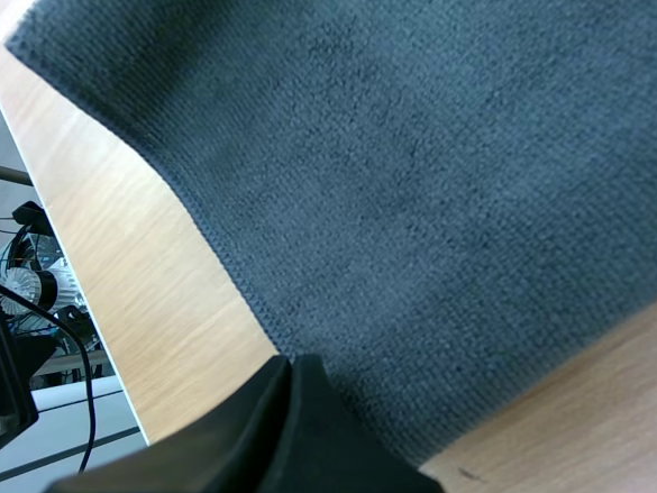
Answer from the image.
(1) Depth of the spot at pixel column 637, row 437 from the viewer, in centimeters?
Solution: Approximately 10.8 cm
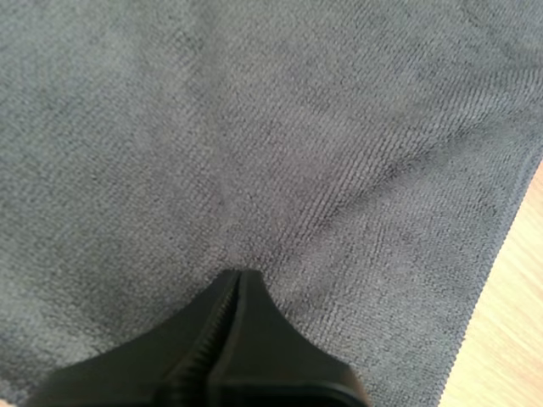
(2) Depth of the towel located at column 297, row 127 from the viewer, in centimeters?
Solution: Approximately 13.5 cm
